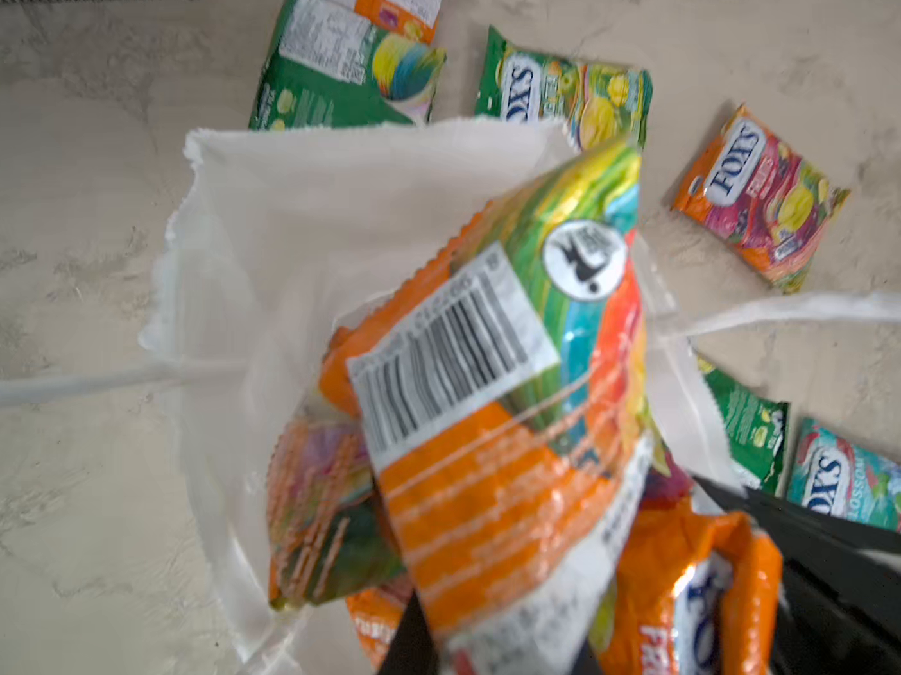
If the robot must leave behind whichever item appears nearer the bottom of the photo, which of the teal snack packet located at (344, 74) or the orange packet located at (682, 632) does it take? The teal snack packet.
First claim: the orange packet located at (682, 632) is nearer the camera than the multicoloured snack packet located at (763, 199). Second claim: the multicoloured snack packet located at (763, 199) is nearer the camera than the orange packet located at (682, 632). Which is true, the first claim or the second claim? The first claim.
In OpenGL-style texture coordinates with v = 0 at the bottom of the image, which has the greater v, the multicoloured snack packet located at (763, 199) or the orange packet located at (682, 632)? The multicoloured snack packet.
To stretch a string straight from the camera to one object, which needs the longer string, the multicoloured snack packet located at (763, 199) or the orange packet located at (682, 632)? The multicoloured snack packet.
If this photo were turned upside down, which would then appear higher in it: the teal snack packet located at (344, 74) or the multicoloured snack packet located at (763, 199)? The multicoloured snack packet.
